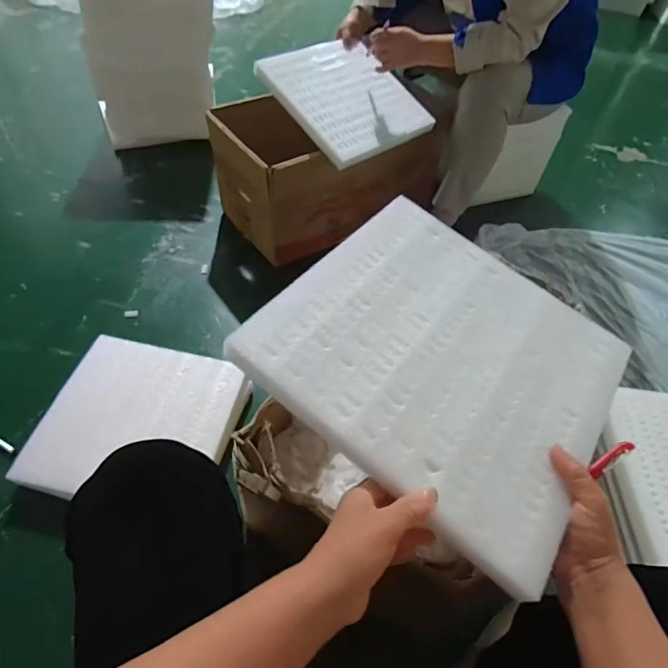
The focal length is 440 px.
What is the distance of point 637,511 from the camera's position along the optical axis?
2.375 ft

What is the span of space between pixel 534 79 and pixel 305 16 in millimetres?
1615

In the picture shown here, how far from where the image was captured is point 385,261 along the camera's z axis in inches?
20.66

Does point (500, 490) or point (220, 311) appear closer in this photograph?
point (500, 490)

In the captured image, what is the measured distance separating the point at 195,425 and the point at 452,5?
1.198 meters

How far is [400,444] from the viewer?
1.322 feet

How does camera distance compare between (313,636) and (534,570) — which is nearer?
(313,636)

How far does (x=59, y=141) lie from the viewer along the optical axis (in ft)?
5.033

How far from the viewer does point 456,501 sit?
0.391 m

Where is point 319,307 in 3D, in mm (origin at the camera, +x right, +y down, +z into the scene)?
(-16, -28, 466)

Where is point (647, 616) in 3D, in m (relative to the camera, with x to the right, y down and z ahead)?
(0.261, 0.235, 0.370)

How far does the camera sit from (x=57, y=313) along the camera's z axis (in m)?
1.066

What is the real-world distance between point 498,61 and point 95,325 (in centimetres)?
111.9

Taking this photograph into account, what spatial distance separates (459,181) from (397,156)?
38.8 cm

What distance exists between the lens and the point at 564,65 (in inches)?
44.41

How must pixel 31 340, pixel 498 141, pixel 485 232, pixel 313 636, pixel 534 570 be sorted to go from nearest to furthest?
1. pixel 313 636
2. pixel 534 570
3. pixel 31 340
4. pixel 498 141
5. pixel 485 232

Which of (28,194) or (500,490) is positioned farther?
(28,194)

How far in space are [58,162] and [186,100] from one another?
0.470 meters

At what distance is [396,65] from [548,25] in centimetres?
34.2

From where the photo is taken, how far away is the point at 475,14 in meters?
1.074

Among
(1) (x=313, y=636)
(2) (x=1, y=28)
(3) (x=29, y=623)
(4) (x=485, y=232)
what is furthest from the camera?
(2) (x=1, y=28)

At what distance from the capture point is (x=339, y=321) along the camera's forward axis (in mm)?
462

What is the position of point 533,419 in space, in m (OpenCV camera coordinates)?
(0.203, 0.087, 0.451)
